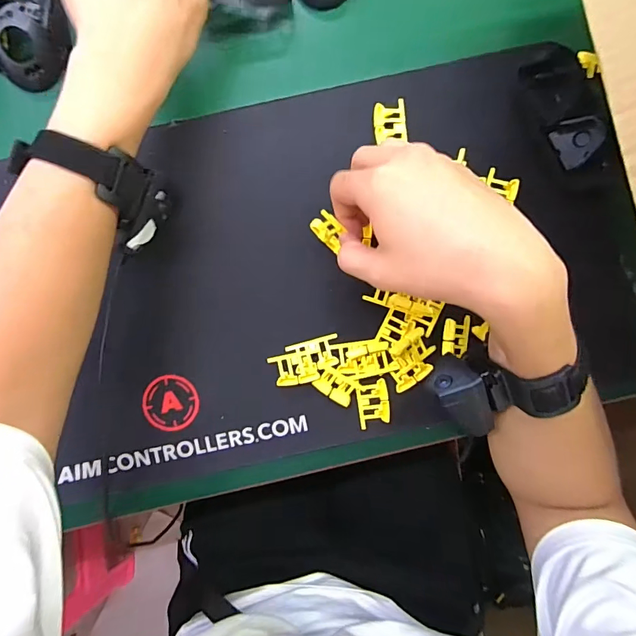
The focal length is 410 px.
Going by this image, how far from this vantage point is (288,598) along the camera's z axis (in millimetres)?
442

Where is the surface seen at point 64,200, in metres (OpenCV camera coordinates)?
(-0.154, -0.071, 0.249)

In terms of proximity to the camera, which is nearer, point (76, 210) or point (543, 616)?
point (76, 210)

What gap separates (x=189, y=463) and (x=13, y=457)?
15.5 cm

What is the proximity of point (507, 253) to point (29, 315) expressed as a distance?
272mm

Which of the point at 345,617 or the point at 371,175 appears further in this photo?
the point at 345,617

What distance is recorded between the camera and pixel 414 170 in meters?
0.23

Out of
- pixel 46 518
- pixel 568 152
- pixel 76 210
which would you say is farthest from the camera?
pixel 568 152

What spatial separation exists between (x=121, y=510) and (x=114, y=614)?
94.4 cm

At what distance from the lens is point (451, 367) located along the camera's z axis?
277 millimetres

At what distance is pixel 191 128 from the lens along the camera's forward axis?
0.36m

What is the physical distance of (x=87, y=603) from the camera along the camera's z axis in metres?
0.90

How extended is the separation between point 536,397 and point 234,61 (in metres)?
0.38

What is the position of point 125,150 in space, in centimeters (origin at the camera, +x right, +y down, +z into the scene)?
(-12.6, -11.0, 26.8)

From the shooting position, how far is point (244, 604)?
0.45m

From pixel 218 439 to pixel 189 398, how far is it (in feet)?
0.14

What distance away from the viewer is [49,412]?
25.7 centimetres

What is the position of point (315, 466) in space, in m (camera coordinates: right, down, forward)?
(-0.002, 0.130, 0.359)

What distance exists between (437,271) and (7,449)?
0.828 ft

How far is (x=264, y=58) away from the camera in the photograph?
14.86 inches

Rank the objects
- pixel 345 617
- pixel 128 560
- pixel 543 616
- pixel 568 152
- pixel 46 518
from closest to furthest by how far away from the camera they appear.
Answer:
1. pixel 46 518
2. pixel 543 616
3. pixel 568 152
4. pixel 345 617
5. pixel 128 560

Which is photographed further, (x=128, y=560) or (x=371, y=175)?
(x=128, y=560)

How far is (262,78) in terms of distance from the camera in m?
0.38
